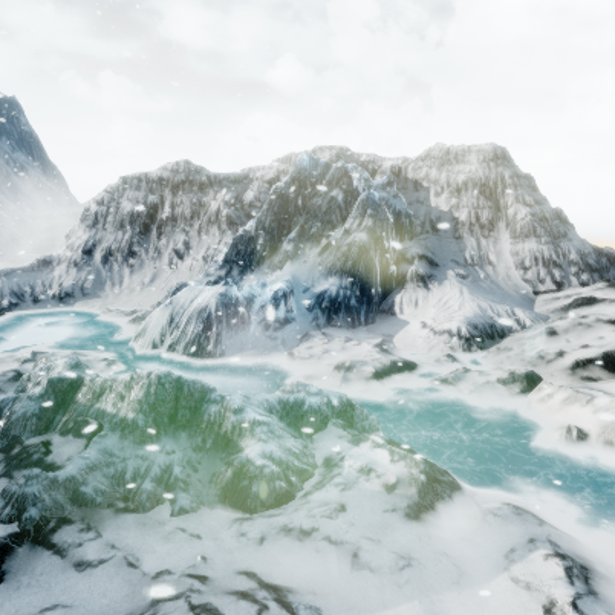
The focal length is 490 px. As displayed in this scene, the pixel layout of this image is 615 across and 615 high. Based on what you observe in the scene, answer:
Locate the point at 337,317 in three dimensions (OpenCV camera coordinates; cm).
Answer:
(83, 24, 1323)

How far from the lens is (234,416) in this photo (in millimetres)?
6331

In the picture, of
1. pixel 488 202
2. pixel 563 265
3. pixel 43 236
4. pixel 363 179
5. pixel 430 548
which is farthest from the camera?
pixel 43 236

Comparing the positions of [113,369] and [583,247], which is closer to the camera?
[113,369]

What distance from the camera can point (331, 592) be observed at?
4.34 meters

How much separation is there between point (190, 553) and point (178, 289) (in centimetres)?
1121

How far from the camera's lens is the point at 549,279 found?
14.7m

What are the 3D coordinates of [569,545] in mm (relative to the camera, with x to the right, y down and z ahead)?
(2630, 2368, 4856)

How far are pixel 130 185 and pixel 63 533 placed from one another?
17489 millimetres

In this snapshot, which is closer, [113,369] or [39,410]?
[39,410]

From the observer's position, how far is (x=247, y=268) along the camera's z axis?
50.8ft

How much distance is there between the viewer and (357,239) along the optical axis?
15015mm

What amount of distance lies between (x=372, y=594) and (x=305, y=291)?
10.0 metres

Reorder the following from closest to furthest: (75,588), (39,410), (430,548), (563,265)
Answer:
1. (75,588)
2. (430,548)
3. (39,410)
4. (563,265)

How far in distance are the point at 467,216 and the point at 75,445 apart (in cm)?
1408

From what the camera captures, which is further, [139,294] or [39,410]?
[139,294]

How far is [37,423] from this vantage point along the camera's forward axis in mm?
6364

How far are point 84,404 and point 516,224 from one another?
14.1 m

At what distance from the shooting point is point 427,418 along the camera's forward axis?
840 cm

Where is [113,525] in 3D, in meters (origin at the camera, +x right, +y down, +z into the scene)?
(-1.94, 2.19, 5.10)

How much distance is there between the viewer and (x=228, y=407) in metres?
6.42

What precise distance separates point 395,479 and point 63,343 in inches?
410

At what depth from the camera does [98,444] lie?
19.5 feet
